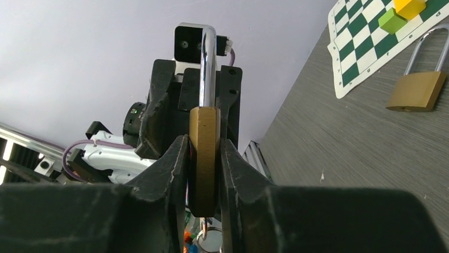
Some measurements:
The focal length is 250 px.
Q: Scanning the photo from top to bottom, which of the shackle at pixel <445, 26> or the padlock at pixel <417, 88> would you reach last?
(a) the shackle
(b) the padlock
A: (b) the padlock
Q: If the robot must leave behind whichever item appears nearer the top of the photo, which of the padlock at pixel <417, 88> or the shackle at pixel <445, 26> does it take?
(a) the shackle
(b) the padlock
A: (b) the padlock
